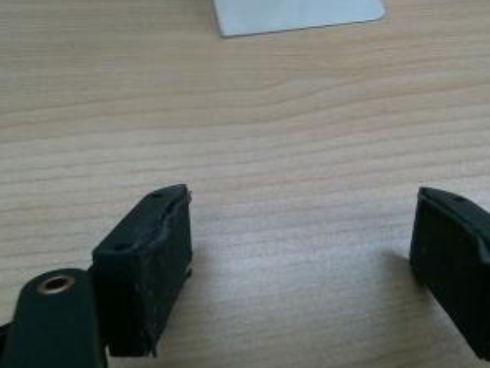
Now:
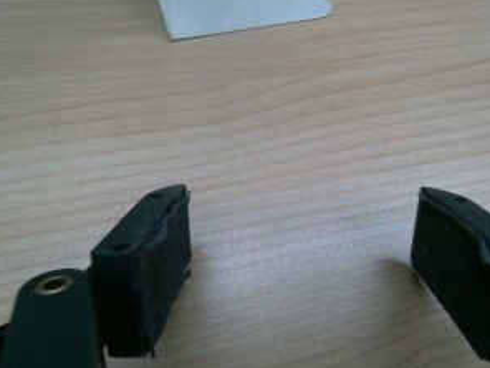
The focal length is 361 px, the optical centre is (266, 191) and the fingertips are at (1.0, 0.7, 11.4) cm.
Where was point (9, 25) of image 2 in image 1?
[70, 17]
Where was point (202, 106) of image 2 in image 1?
[251, 104]
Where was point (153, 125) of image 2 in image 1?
[202, 119]
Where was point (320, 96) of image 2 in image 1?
[369, 100]
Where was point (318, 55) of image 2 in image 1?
[369, 58]
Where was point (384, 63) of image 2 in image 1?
[438, 70]
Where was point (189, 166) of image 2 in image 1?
[236, 162]
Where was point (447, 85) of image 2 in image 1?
out of view
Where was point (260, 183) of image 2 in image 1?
[306, 184]
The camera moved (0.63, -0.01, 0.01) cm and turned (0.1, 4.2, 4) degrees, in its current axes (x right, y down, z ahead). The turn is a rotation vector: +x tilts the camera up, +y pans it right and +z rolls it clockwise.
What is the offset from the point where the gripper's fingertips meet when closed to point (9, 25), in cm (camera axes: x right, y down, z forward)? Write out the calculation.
In image 1: (70, 17)
Lens distortion: small
Without the rotation = (70, 17) rotated by (-0.1, -4.2, -4) degrees = (22, 26)
Disparity in x = 22 - 9 = 13 px
Pixels from centre = 22 - 266 = -244 px
Depth = (focal length * move right - pixels from centre * move ahead) / disparity = (361 * 0.63 - (-244) * 0.01) / 13 = (227.43 - (-2.44)) / 13 = 229.87 / 13 = 17.7 cm
Right of the camera ≈ -12.8 cm
Down from the camera ≈ -8.2 cm
From the fingertips = (right, down, depth) - fingertips = (-12.8, -8.2, 17.7) - (1.0, 0.7, 11.4) = (-13.8, -8.9, 6.3) cm
Between the fingers? no
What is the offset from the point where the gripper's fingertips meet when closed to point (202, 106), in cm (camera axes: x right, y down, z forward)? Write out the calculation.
In image 1: (251, 104)
Lens distortion: small
Without the rotation = (251, 104) rotated by (-0.1, -4.2, -4) degrees = (218, 106)
Disparity in x = 218 - 202 = 16 px
Pixels from centre = 218 - 266 = -48 px
Depth = (focal length * move right - pixels from centre * move ahead) / disparity = (361 * 0.63 - (-48) * 0.01) / 16 = (227.43 - (-0.48)) / 16 = 227.91 / 16 = 14.2 cm
Right of the camera = (x - centre x) * depth / focal length = (202 - 266) * 14.2 / 361 = -2.5 cm
Down from the camera = (y - centre y) * depth / focal length = (106 - 191) * 14.2 / 361 = -3.3 cm
From the fingertips = (right, down, depth) - fingertips = (-2.5, -3.3, 14.2) - (1.0, 0.7, 11.4) = (-3.5, -4.0, 2.8) cm
Between the fingers? no
